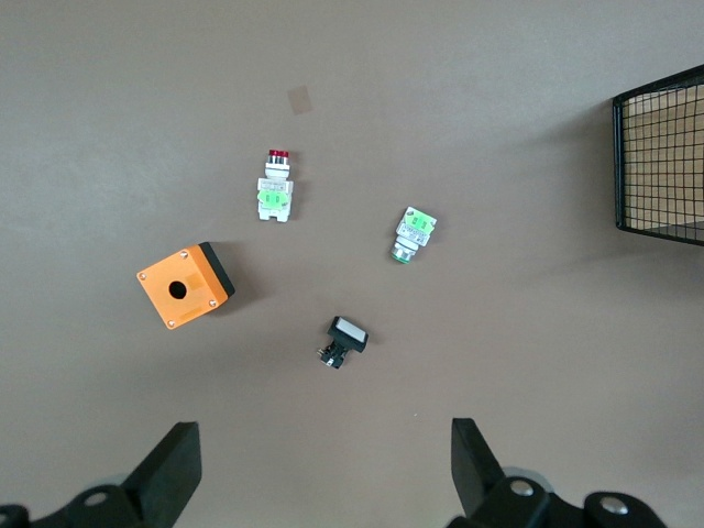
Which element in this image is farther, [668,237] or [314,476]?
[314,476]

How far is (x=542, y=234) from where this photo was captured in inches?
20.94

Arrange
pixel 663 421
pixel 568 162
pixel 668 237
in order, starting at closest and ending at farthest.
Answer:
pixel 668 237 → pixel 568 162 → pixel 663 421

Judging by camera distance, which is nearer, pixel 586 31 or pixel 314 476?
pixel 586 31

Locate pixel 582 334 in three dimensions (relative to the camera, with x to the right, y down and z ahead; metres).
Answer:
(0.299, 0.087, 0.557)

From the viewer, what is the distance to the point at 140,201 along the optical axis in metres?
0.539

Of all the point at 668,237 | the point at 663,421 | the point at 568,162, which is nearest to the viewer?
the point at 668,237

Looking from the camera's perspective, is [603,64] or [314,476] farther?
[314,476]

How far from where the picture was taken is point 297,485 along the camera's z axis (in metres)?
0.620

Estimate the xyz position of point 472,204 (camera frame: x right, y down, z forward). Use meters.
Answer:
(0.145, -0.080, 0.527)

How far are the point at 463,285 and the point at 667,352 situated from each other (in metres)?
0.287

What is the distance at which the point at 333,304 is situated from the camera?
0.559 m

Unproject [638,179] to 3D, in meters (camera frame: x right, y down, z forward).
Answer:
(0.336, -0.106, 0.501)

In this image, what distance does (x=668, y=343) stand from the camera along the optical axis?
55.6cm

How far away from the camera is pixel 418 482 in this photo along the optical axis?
2.007 feet

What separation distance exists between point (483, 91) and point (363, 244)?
230mm

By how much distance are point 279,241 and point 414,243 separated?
6.67 inches

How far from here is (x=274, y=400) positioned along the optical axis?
1.939 feet

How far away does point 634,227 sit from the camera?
20.43 inches

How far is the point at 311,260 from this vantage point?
0.548m

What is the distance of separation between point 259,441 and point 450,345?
30.3cm

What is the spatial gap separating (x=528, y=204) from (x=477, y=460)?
0.462 metres

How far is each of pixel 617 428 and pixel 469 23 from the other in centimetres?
56.1
